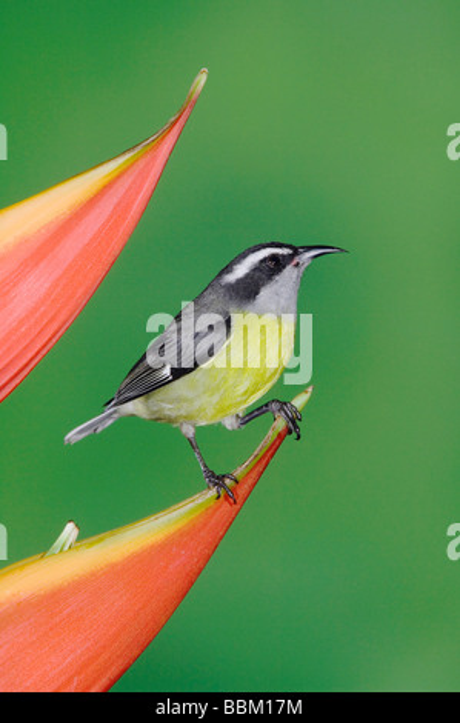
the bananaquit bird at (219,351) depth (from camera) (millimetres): 364
